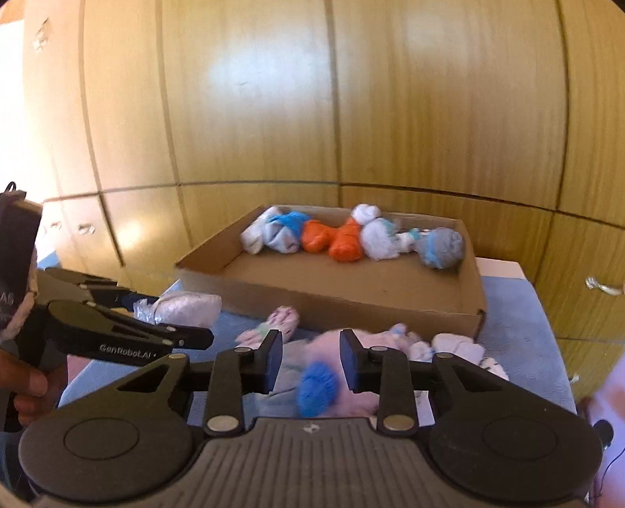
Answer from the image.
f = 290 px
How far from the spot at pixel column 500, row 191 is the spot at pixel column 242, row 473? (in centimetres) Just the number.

40.4

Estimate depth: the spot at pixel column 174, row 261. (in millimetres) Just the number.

605

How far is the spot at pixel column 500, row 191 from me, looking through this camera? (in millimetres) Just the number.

321

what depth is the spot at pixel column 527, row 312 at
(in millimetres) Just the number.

245

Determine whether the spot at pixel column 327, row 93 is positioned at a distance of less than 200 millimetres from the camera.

No

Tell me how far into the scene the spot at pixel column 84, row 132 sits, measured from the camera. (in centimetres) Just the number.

52.2

